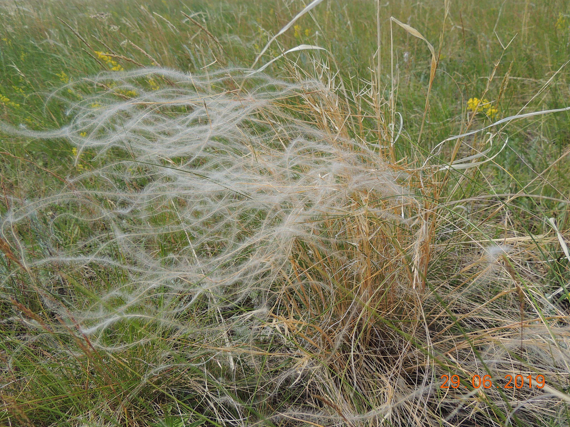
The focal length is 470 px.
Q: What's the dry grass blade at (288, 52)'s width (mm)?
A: 5 millimeters wide.
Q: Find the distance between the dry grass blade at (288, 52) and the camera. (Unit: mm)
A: 727 millimeters, roughly.
